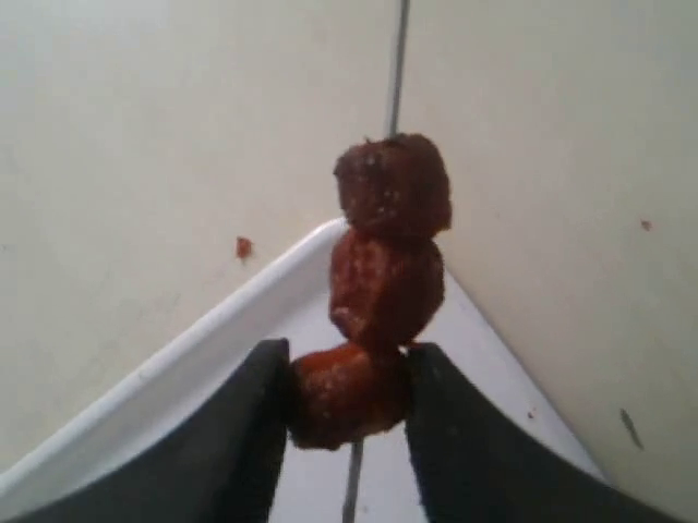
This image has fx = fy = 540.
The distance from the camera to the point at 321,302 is 207 millimeters.
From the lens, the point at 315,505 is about 202 millimeters away.
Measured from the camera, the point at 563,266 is 197 millimeters away.
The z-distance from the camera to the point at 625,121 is 197 millimeters.
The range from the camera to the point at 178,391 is 213 millimeters.
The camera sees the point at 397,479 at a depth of 198 millimeters.
